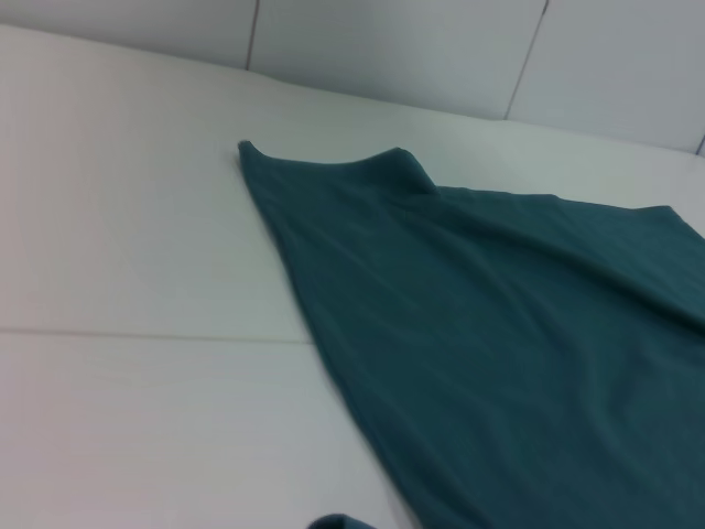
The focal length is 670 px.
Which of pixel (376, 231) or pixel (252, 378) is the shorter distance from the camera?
Pixel (252, 378)
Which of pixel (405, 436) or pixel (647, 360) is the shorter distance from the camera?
Pixel (405, 436)
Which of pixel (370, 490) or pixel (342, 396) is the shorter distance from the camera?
Pixel (370, 490)
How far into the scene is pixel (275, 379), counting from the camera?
34.7 centimeters
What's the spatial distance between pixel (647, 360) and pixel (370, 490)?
25.4 centimeters
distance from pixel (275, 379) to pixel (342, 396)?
3.5 centimeters
